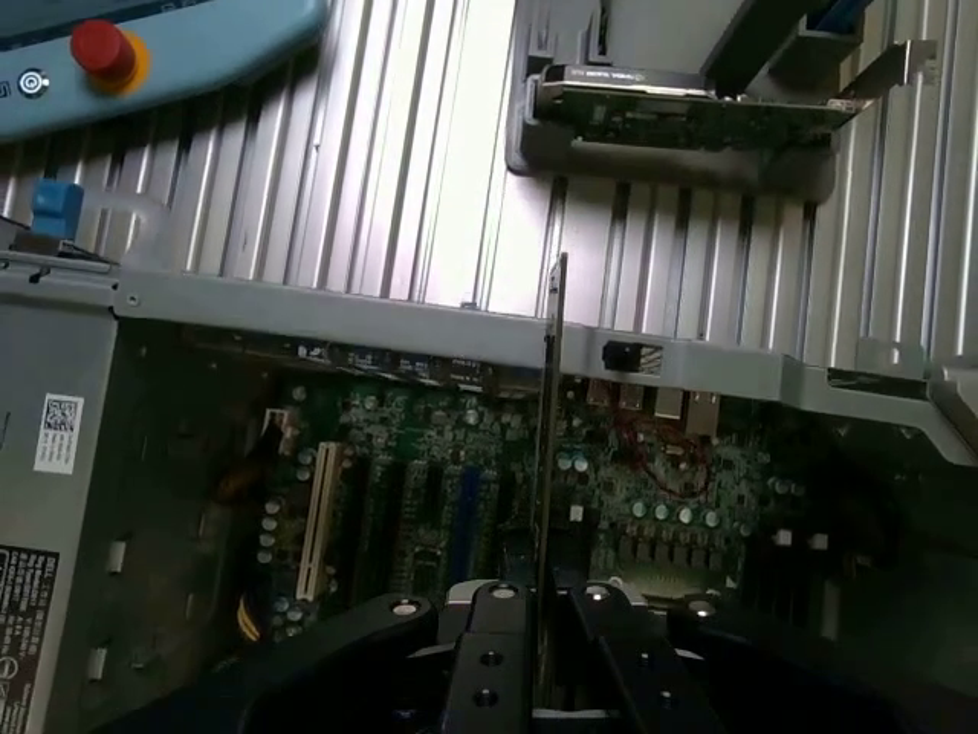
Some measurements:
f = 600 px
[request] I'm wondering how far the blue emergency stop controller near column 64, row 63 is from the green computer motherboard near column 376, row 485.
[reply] about 30.3 centimetres
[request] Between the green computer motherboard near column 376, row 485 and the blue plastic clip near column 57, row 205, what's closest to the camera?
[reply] the blue plastic clip
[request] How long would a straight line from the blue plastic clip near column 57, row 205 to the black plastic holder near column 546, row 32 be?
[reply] about 27.9 centimetres
